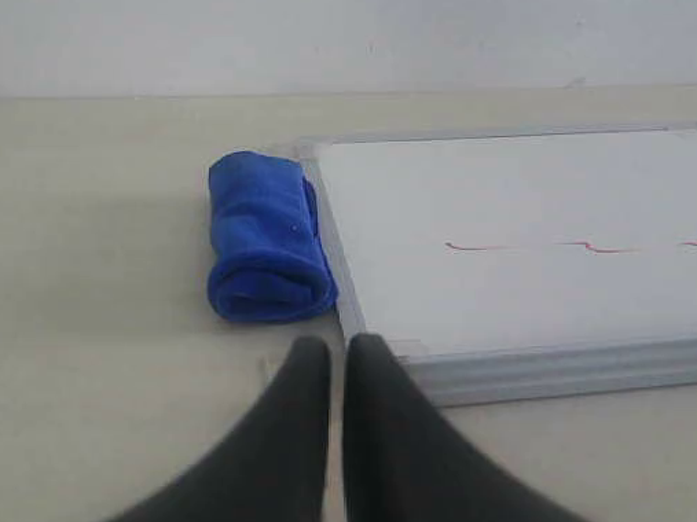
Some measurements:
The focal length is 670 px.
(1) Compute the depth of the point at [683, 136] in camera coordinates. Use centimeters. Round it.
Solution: 62 cm
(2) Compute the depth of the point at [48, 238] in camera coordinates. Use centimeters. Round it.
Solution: 46 cm
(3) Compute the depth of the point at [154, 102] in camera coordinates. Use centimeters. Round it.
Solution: 65 cm
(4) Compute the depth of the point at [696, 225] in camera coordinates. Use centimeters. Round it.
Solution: 50 cm
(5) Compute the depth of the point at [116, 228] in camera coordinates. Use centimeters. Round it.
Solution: 47 cm
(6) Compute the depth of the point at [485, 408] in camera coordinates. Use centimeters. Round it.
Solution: 35 cm
